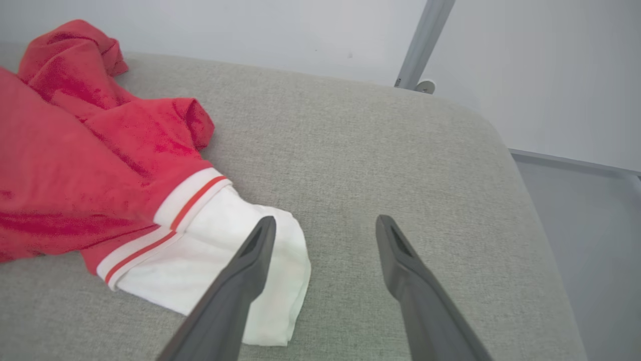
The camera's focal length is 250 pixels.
<question>Has the metal pole at pixel [423, 45] got more than 700 millimeters of space between it and the camera?
A: No B: Yes</question>
<answer>A</answer>
<question>Please report the distance between the lens and the spot at [525, 145].
A: 274 millimeters B: 703 millimeters C: 438 millimeters</question>
<answer>B</answer>
<question>What's the camera depth reading for the spot at [401, 119]?
A: 139 millimeters B: 637 millimeters C: 298 millimeters</question>
<answer>C</answer>
<question>Does the spot at [393, 60] or the spot at [59, 175] sit farther from the camera?
A: the spot at [59, 175] B: the spot at [393, 60]</question>
<answer>B</answer>
<question>At what distance from the camera does the spot at [68, 274] appear?
A: 481 millimeters B: 97 millimeters C: 166 millimeters D: 282 millimeters</question>
<answer>C</answer>
<question>How much is the distance from the spot at [206, 206] to the metal pole at pixel [423, 45]?
A: 492 millimeters B: 906 millimeters</question>
<answer>A</answer>
<question>In this picture, how far from the camera is the spot at [206, 206]?
A: 165 millimeters B: 43 millimeters C: 84 millimeters</question>
<answer>A</answer>
<question>Give the depth of the spot at [299, 332] relative to the camera.
A: 169 millimeters B: 80 millimeters C: 116 millimeters D: 247 millimeters</question>
<answer>A</answer>
